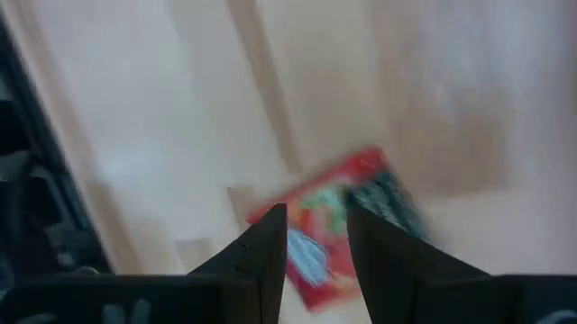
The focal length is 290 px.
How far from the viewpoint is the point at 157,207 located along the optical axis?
0.17 m

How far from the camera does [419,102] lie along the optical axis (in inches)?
4.86

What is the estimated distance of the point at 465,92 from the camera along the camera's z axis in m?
0.12

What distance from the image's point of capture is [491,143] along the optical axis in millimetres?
121

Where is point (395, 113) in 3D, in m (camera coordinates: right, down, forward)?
(0.046, -0.022, 0.127)

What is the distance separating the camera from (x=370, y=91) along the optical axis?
0.13 metres

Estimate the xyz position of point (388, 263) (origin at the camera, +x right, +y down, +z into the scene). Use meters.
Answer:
(0.024, 0.024, 0.072)

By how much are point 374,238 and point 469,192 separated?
0.247 ft

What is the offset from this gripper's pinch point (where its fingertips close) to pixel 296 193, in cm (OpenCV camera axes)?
(-0.7, -0.4, 3.5)

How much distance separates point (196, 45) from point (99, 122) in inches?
2.89

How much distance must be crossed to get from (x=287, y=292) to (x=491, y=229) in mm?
107

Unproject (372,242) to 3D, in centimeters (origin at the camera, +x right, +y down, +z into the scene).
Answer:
(2.3, 2.2, 8.1)

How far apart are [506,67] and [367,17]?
58 millimetres

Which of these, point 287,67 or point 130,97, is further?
point 130,97

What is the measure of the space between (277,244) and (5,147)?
0.652 ft

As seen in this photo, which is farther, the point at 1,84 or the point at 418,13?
the point at 1,84

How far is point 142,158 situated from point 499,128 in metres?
0.17

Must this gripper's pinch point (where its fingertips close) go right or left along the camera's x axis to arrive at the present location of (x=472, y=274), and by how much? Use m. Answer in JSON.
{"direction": "right", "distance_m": 0.026}

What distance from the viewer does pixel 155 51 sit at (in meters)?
0.14

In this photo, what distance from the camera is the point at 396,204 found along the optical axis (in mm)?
135

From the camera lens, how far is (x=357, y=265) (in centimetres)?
9.4

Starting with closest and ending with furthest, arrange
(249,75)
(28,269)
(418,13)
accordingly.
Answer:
(418,13) → (249,75) → (28,269)

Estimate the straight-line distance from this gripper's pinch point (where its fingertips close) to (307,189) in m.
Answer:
0.03

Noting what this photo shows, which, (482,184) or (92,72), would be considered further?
(92,72)

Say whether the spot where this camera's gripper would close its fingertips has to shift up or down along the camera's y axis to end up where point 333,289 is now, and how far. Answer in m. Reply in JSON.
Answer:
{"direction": "down", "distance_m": 0.047}

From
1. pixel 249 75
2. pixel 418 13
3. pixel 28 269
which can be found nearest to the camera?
pixel 418 13

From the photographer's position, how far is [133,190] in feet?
0.55
